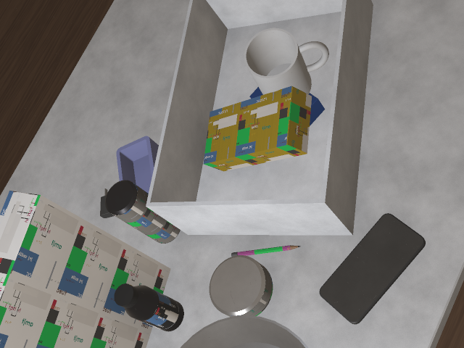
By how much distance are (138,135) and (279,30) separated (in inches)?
13.99

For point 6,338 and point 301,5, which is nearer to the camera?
point 6,338

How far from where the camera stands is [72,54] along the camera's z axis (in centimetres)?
274.5

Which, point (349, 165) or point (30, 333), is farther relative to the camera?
point (349, 165)

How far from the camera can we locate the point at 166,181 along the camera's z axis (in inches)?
37.82

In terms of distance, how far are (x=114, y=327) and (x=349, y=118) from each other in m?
0.426

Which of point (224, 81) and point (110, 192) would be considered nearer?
point (110, 192)

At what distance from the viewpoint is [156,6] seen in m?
1.262

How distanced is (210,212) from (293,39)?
25.8 cm

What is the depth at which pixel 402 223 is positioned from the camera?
2.850ft

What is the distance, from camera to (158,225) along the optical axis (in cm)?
97.8

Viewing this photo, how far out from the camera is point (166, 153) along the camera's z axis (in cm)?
96.4

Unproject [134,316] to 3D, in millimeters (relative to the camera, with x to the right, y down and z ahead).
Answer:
(-131, 191, 895)

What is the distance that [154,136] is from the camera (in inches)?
44.52

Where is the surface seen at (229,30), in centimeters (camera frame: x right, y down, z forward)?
(-0.4, -24.9, 115.1)

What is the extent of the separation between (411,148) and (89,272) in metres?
0.462

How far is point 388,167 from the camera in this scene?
0.918 metres
